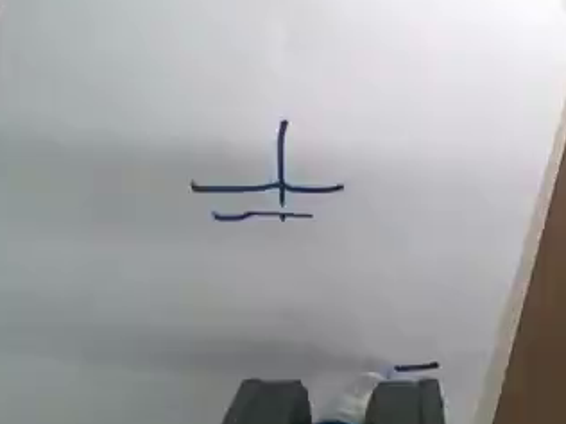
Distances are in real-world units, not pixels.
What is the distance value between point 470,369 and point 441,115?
0.356 ft

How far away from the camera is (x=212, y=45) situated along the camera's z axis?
25.6 cm

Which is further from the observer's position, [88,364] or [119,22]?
[88,364]

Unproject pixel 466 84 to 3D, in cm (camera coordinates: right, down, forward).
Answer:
(7.1, -4.9, 26.2)

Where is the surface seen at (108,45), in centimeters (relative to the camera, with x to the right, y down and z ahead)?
(-6.1, -5.9, 25.5)

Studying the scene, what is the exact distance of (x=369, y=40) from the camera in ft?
0.842

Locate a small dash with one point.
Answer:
(418, 367)

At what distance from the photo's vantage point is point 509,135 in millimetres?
266

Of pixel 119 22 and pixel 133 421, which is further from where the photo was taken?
pixel 133 421

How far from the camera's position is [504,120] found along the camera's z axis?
26.5 cm

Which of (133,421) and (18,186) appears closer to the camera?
(18,186)

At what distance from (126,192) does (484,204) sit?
0.453 feet

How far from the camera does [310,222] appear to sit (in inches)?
10.66

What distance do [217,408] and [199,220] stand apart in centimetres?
7.8

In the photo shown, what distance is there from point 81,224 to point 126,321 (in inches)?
1.60

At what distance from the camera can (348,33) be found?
256 mm

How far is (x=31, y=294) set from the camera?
0.273 metres

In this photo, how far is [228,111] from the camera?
0.261 meters
